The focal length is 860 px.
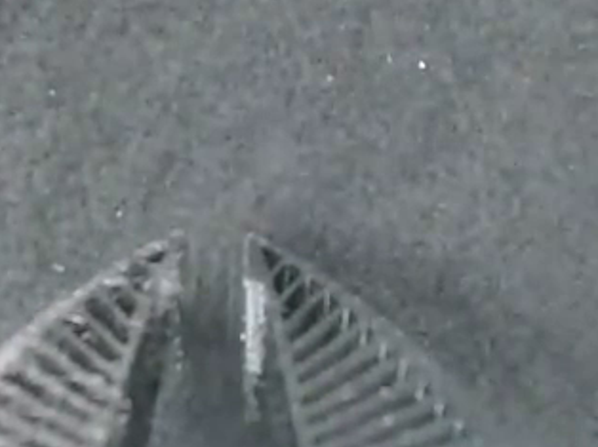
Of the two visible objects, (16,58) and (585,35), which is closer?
(16,58)

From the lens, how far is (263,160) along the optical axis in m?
0.139

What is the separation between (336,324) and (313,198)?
0.034 metres

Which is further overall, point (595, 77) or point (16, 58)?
point (595, 77)

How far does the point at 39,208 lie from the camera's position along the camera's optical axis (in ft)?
0.430

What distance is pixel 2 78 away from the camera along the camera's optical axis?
13.1 cm

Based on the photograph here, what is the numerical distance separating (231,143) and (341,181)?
0.75 inches

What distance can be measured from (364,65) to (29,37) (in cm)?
5.5

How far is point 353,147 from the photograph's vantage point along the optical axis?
14.2 centimetres

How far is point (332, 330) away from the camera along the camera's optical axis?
0.109 metres

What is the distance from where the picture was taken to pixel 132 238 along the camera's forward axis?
0.133 m

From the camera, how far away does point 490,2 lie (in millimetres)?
149

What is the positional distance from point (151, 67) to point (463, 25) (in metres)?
0.055

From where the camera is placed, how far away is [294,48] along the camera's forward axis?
0.458 ft

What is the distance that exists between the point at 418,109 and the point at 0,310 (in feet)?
0.244

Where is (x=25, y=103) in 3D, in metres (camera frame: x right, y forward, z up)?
(-0.043, 0.132, 0.019)

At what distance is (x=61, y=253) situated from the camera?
13.2 centimetres

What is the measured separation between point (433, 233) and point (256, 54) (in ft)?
0.135

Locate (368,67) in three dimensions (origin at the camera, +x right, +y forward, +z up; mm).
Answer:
(12, 144, 26)

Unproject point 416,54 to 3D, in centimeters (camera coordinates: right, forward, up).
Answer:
(2.0, 14.8, 2.9)
